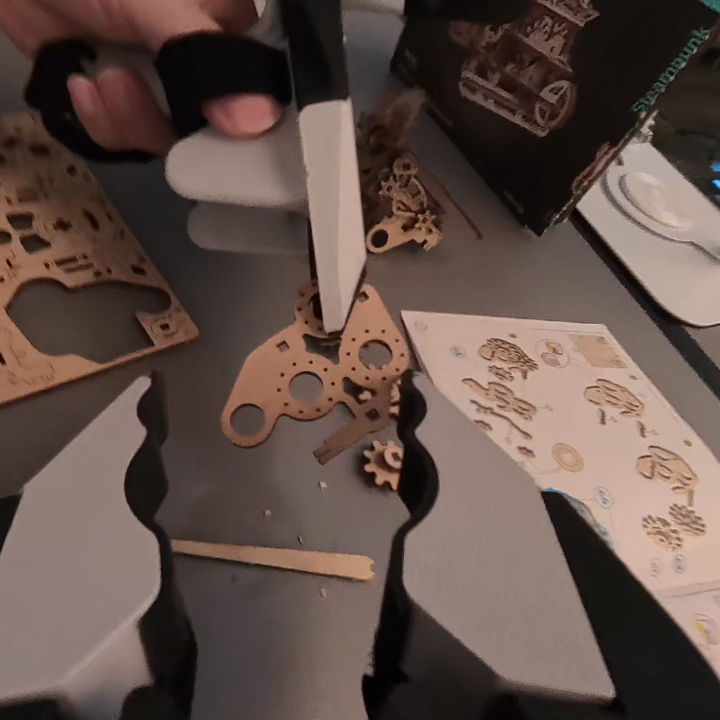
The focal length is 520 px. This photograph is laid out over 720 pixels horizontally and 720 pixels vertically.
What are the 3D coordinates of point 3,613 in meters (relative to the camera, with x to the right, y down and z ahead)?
(-0.048, 0.034, 0.060)

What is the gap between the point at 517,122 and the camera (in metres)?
0.371

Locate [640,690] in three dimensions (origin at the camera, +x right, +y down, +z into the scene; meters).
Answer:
(0.033, 0.040, 0.062)

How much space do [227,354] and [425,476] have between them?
0.480 feet

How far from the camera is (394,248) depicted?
31.5cm

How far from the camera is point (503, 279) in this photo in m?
0.335

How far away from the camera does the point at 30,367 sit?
181 millimetres

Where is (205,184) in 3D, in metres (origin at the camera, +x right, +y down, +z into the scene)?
(-0.050, -0.054, 0.163)

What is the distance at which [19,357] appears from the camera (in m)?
0.182

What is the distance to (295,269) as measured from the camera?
27.4cm

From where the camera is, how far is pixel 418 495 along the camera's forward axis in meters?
0.103

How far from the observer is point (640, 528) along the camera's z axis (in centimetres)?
23.8

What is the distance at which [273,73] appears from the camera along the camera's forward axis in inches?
6.54
